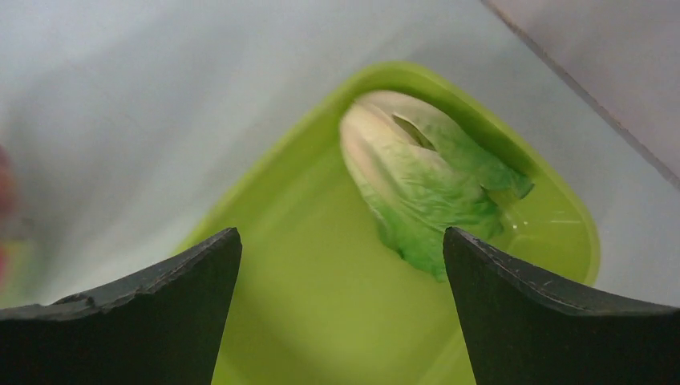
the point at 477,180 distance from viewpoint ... 0.283m
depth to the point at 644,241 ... 0.384m
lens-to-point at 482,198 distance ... 0.287m
